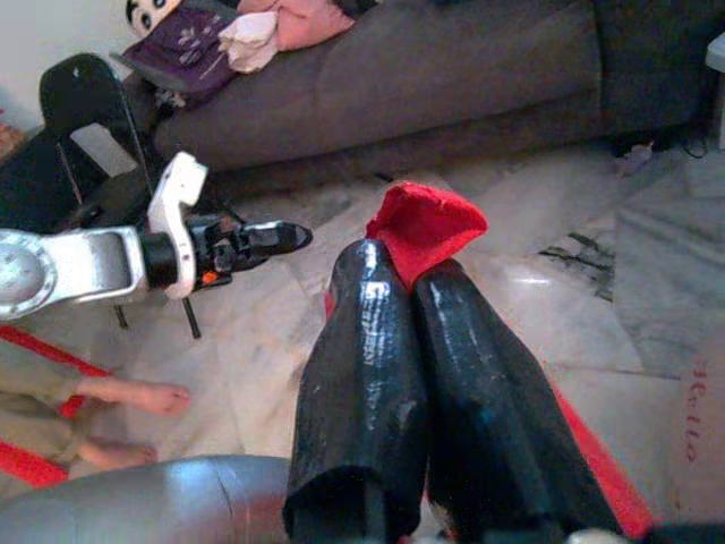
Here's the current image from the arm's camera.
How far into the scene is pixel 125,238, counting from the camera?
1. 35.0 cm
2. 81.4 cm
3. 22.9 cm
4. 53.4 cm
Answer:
1.
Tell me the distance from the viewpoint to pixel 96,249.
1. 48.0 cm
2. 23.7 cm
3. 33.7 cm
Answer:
3.
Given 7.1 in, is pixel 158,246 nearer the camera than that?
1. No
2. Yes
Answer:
1.
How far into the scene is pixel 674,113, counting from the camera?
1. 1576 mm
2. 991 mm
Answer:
2.
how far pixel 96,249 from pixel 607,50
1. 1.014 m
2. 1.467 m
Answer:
1.
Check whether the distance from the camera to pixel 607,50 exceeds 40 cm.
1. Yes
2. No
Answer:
1.
